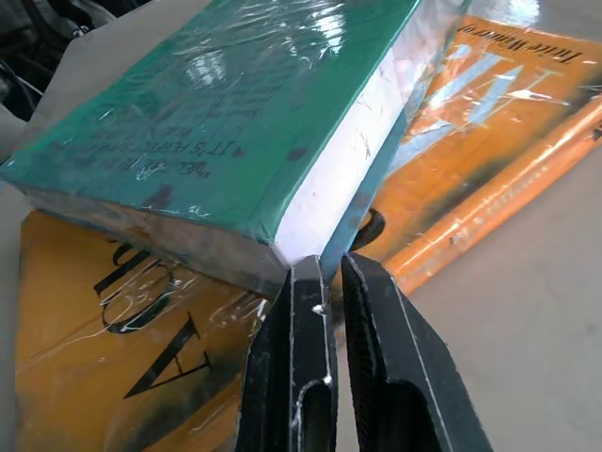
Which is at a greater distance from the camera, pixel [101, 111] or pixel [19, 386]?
Between pixel [101, 111] and pixel [19, 386], the greater distance from the camera belongs to pixel [101, 111].

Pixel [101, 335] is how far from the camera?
The depth at pixel [101, 335] is 5.0 inches.

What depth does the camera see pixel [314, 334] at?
Seen from the camera, pixel [314, 334] lies at a depth of 2.5 inches.

